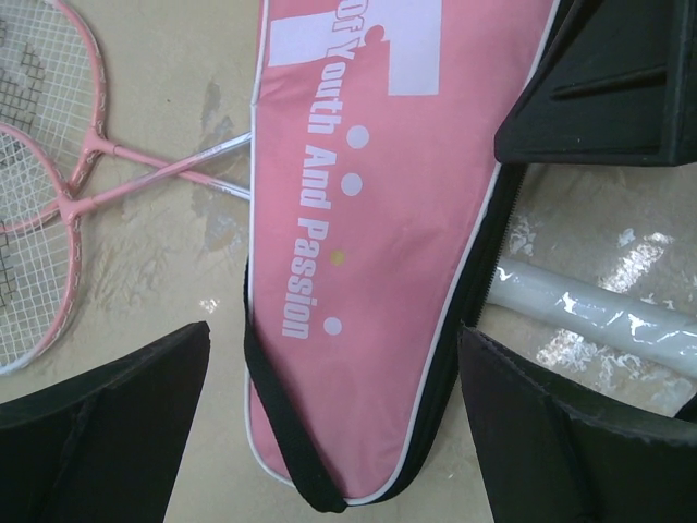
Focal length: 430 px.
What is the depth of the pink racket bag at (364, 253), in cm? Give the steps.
Real size ~ 13.3 cm
Opposite edges: (251, 249), (497, 258)
Size in the image = sqrt((497 - 251)**2 + (258 - 249)**2) = 246 px
Distance from the camera = focal length * real size / size in the image = 430 * 13.3 / 246 = 23.2 cm
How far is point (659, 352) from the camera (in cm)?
19.1
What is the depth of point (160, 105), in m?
0.302
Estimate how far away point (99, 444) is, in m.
0.085
